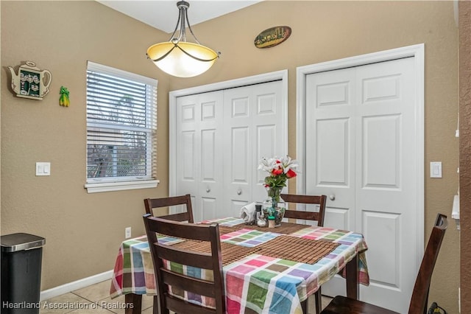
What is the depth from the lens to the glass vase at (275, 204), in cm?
204.3
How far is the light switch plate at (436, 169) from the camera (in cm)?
228.8
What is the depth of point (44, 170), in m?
2.711
